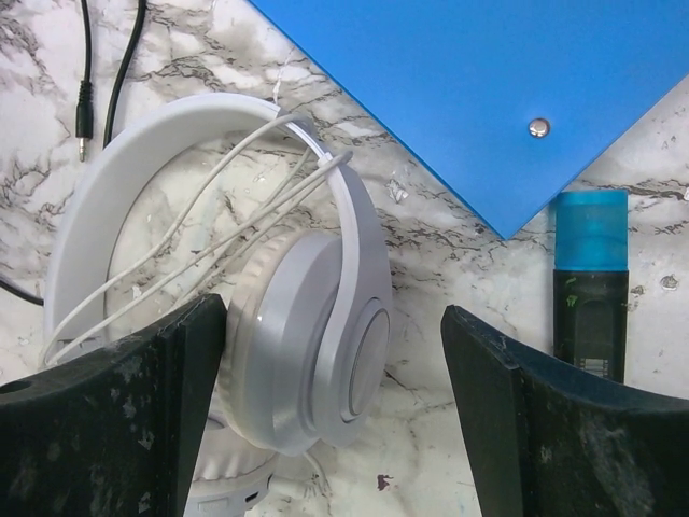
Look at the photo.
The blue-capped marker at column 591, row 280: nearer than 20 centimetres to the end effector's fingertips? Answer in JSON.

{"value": true}

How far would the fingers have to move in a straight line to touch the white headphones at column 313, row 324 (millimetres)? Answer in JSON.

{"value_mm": 13}

